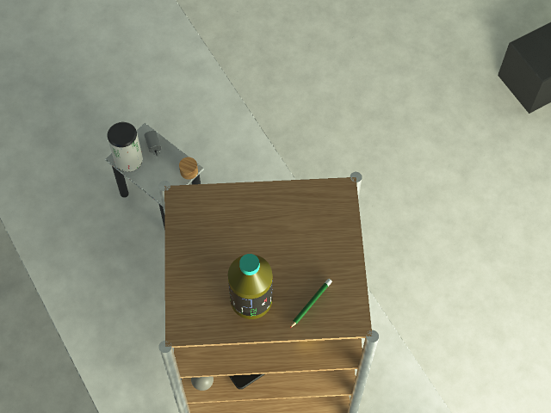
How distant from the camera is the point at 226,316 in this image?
163.1 cm

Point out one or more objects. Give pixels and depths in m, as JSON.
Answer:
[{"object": "can", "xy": [125, 146], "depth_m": 2.211}, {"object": "cylinder", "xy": [188, 168], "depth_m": 2.285}]

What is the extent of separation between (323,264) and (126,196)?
3.053ft

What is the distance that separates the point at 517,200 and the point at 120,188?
160.6 centimetres

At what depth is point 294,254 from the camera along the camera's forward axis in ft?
5.51

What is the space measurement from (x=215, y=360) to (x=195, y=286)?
18.2 centimetres

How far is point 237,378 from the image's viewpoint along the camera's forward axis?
75.38 inches

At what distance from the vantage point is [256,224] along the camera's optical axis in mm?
1706

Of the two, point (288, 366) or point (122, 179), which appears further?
point (122, 179)

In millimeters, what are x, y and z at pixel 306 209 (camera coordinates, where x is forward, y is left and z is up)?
(1719, -54, -5)

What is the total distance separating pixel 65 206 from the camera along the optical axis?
246.7 centimetres

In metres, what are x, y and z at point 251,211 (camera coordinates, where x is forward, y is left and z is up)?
(1.718, 0.041, -0.008)

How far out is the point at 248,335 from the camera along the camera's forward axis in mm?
1615

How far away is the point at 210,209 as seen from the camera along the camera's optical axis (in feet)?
5.64

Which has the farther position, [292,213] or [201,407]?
[201,407]

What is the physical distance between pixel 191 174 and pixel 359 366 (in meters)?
0.73

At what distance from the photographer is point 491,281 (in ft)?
10.95

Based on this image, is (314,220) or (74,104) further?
(74,104)
